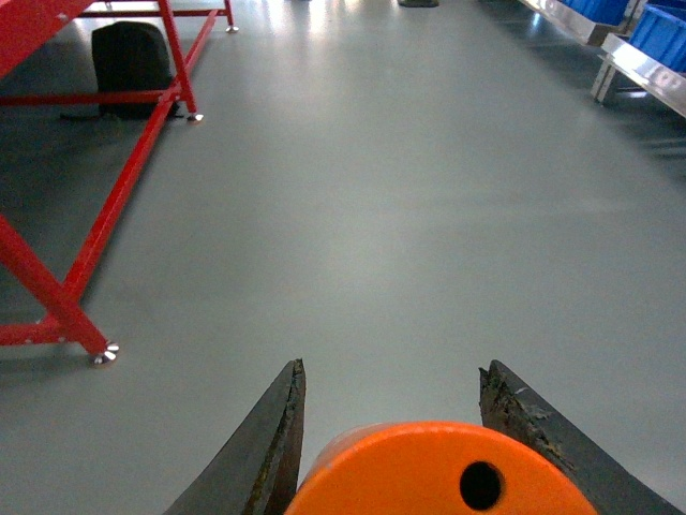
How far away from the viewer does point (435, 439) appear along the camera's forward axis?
6.2cm

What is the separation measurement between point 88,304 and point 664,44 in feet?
7.801

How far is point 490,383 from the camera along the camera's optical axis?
3.75 inches

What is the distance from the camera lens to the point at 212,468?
0.067 m

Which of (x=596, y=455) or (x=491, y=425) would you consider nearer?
(x=596, y=455)

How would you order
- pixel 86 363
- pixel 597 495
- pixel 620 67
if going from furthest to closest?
pixel 620 67, pixel 86 363, pixel 597 495

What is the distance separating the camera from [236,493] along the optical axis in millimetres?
62

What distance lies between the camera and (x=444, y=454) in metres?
0.061

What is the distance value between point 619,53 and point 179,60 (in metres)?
2.018

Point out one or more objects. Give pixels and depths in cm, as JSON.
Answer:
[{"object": "orange cap", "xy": [429, 472], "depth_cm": 6.0}]

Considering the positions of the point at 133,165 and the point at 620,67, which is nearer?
the point at 133,165

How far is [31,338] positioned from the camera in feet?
3.442

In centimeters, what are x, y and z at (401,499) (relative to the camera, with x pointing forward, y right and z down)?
(6.1, 0.7, 3.3)

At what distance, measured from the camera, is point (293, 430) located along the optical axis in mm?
88

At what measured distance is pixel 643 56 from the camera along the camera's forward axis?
1827mm

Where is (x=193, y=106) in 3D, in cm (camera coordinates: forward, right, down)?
(210.0, -76.9, -79.8)

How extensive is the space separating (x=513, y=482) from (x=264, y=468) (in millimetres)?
41

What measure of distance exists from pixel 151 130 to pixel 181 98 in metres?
0.404
